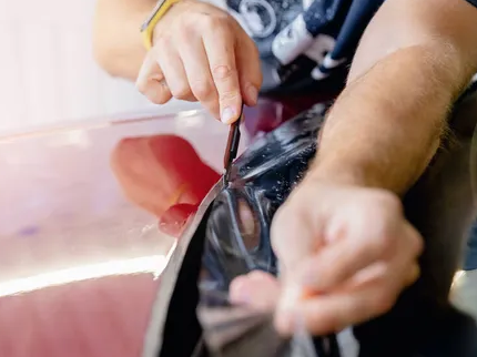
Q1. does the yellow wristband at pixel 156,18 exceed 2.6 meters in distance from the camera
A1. no

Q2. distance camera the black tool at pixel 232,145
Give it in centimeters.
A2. It's roughly 101.3 centimeters from the lens.

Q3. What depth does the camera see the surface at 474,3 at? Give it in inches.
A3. That's 42.6 inches.

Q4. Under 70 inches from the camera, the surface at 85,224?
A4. yes

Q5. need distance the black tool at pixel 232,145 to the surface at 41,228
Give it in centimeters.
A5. Around 20.1 centimeters.

